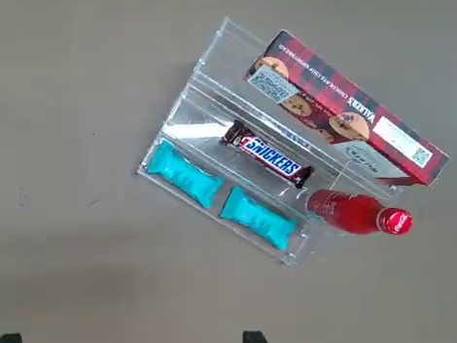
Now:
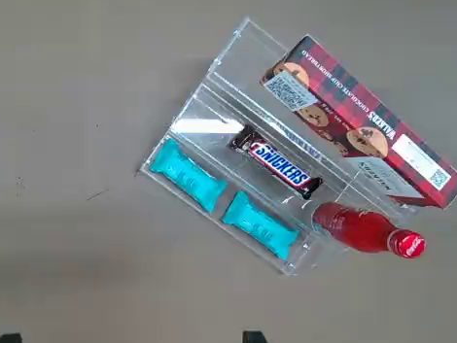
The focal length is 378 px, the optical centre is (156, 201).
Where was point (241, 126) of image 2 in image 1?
[231, 122]
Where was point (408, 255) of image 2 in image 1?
[397, 231]
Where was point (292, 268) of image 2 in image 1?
[292, 258]
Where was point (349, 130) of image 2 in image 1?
[331, 117]
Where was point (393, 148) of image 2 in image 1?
[374, 130]
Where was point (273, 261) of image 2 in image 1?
[273, 252]
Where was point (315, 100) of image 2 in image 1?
[296, 91]
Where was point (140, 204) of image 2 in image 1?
[140, 205]
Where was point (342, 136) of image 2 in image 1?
[326, 123]
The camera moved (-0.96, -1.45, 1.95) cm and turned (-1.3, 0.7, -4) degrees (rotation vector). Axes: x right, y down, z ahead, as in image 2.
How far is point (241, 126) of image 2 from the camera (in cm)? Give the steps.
In image 1: (231, 122)
Lens distortion: small
Corrected for the turn = (231, 122) rotated by (1.3, -0.7, 4) degrees = (232, 119)
Parallax in x = 232 - 241 = -9 px, too small to triangulate
Depth ≈ 59.5 cm
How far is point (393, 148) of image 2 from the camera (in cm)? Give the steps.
In image 1: (374, 130)
Lens distortion: small
Corrected for the turn = (374, 130) rotated by (1.3, -0.7, 4) degrees = (373, 137)
Parallax in x = 373 - 393 = -20 px
Pixels from centre = 373 - 156 = 217 px
Depth = (focal length · move right - pixels from centre · move ahead) / parallax = (378 · (-0.96) - 217 · 1.95) / (-20) = (-362.88 - 423.15) / (-20) = -786.03 / (-20) = 39.3 cm
